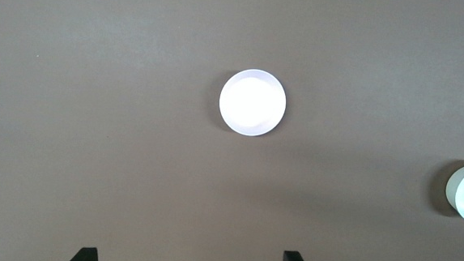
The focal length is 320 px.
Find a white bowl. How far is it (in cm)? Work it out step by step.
Location: (252, 101)
Edge pixels: (219, 102), (285, 102)
Span in the image = 285 - 219 = 66 px
Physical span ~ 12.2 cm
Distance = focal length * physical span / span in the image = 320 * 12.2 / 66 = 59.2 cm
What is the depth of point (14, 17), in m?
0.612
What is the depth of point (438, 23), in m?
0.573
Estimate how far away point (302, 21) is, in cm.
58.6
